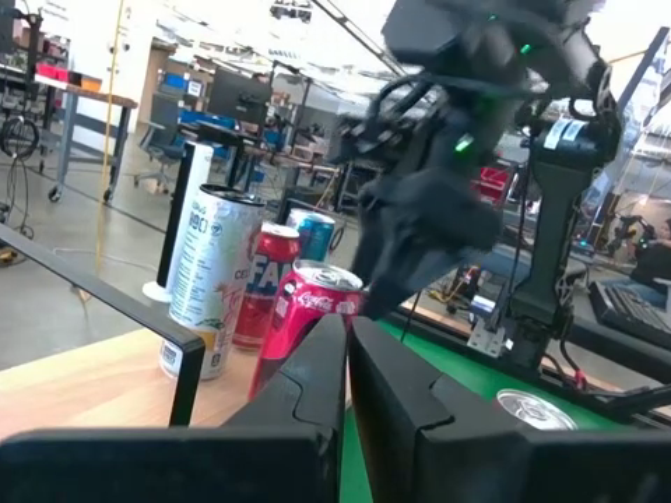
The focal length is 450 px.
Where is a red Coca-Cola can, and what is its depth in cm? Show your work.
Pixel: (278, 238)
Edges: (251, 350), (284, 227)
Size in the image = √((284 − 251)² + (350 − 227)²) = 127 px
Real size ≈ 12.6 cm
Depth = focal length × real size / size in the image = 450 × 12.6 / 127 = 44.6 cm
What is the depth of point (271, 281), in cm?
42.9
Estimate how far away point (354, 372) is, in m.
0.09
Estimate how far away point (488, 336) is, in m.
0.74
